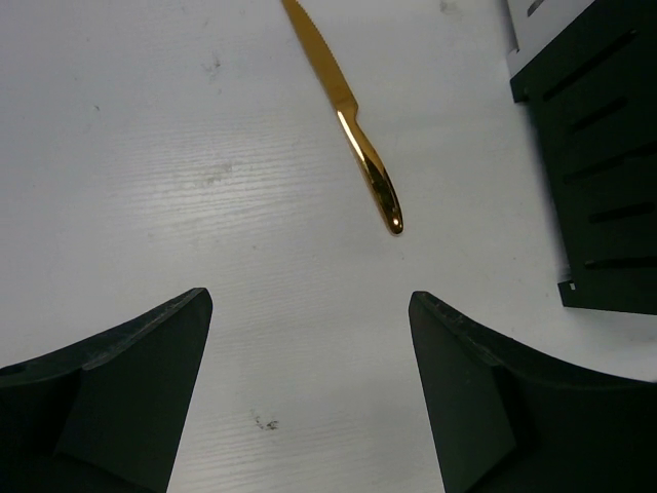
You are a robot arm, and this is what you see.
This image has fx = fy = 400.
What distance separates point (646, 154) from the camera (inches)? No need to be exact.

9 inches.

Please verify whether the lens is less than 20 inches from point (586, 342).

Yes.

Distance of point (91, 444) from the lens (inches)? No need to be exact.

3 inches.

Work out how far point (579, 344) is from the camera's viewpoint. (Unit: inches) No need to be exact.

12 inches.

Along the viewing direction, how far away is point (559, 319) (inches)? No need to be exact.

12 inches.

